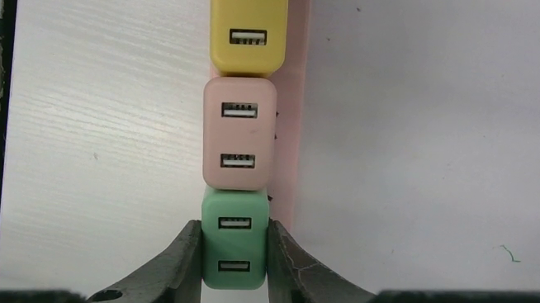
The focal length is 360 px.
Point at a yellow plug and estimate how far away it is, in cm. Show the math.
Position in the image: (248, 7)
Edges: (211, 30), (286, 31)
Size in pixels = sqrt((286 - 211)^2 + (31 - 30)^2) = 75 px
Physical size: about 2.5 cm
Depth = focal length * physical size / size in pixels = 360 * 2.5 / 75 = 12.0 cm
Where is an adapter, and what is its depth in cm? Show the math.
Position in the image: (239, 97)
Edges: (238, 189), (240, 77)
Size in pixels = sqrt((240 - 238)^2 + (189 - 77)^2) = 112 px
Physical size: about 3.9 cm
Depth = focal length * physical size / size in pixels = 360 * 3.9 / 112 = 12.5 cm
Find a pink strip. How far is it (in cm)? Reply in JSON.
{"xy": [287, 79], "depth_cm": 19.1}
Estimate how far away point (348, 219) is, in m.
0.211
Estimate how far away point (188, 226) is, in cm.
13.4
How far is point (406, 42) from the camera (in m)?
0.186
